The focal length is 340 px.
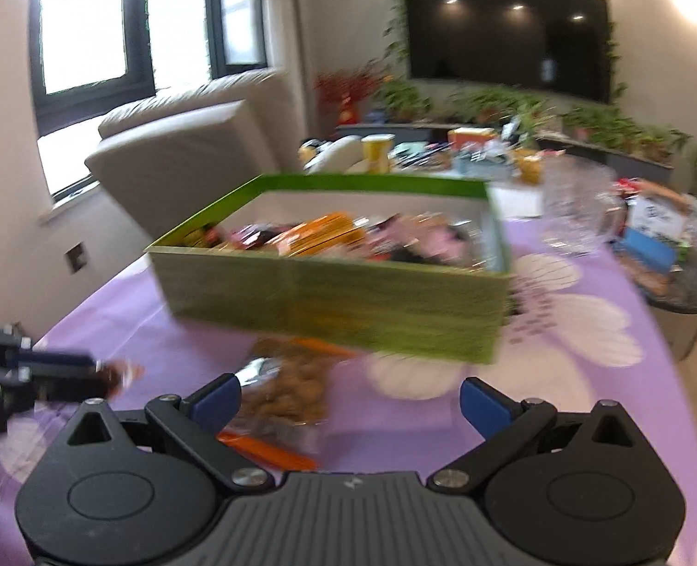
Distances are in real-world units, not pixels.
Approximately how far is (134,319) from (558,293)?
0.395m

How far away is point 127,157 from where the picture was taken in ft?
2.166

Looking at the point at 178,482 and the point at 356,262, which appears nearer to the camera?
the point at 178,482

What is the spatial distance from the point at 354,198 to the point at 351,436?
28.4 centimetres

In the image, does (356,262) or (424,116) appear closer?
(356,262)

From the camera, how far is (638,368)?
179 millimetres

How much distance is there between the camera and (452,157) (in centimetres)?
106.7

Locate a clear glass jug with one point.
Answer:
(577,206)

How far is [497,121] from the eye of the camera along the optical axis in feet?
6.880

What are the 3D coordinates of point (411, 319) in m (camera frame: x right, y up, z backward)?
(0.038, -0.022, -0.207)

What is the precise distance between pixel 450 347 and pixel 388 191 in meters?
0.222

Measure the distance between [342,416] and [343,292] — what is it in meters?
0.074

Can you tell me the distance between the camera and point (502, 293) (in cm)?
17.9

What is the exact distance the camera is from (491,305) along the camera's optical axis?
18.5cm

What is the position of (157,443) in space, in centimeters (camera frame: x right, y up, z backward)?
(-4.9, -4.0, -7.1)

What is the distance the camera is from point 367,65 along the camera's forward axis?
2214 millimetres

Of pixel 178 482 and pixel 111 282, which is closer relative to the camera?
pixel 178 482

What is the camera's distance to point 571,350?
0.207m
